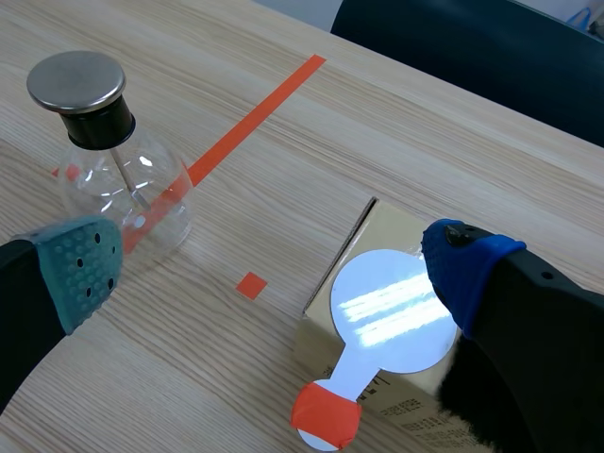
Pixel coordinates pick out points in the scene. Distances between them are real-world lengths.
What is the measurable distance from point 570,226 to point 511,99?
0.207 m

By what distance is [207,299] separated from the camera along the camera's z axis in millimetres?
303

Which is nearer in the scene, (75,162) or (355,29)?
(75,162)

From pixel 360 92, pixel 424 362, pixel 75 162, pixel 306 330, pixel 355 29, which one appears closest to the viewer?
pixel 424 362

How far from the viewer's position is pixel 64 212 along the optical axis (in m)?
0.335

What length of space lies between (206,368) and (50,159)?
269 millimetres

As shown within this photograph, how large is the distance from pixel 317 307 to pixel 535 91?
46.8cm

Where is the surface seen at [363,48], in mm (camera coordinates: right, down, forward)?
(81, -254, 531)

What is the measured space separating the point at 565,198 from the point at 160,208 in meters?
0.414

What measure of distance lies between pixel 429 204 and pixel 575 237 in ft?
0.499

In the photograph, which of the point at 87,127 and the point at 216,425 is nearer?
the point at 87,127

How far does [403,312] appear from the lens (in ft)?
0.659

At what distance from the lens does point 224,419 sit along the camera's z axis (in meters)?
0.255

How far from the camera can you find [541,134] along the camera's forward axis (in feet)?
1.507

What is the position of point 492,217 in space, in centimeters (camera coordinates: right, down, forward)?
(19.0, -0.7, 37.8)

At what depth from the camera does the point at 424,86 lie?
493mm

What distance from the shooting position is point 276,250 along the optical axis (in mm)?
334

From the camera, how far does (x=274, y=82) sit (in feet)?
1.538

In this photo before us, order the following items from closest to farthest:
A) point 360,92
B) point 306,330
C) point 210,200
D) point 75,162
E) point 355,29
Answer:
point 306,330 → point 75,162 → point 210,200 → point 360,92 → point 355,29

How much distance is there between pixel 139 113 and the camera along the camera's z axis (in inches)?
16.35

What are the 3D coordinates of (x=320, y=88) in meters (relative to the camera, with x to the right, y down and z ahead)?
(0.016, -0.174, 0.471)

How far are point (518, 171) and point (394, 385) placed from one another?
12.96 inches

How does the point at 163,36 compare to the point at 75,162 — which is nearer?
the point at 75,162
